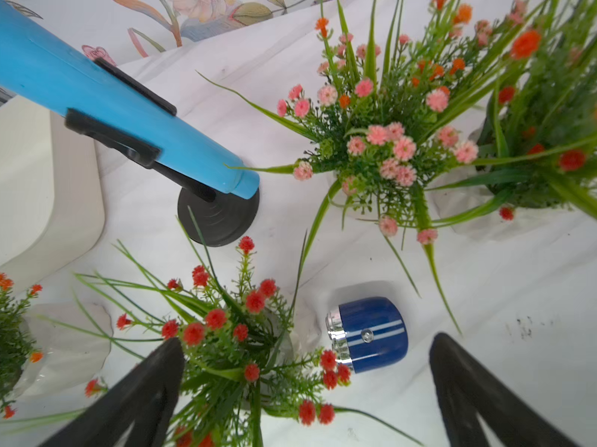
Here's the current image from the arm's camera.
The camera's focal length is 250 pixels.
Compare the depth of the surface at <81, 246> and the surface at <215, 392>; which is closer to the camera?
Answer:
the surface at <215, 392>
In three-dimensional space, how far apart are the surface at <81, 246> and the surface at <410, 275>? I need it in cm.
Answer:
42.4 cm
distance from camera to the surface at <340, 126>? I need it in cm.
Answer:
15.7 cm
For this image, determine the depth of the surface at <258, 341>. I need it in cm.
Answer:
17.4 cm
Which of the surface at <410, 275> and the surface at <89, 422> is at the greater distance from the camera?
Answer:
the surface at <410, 275>
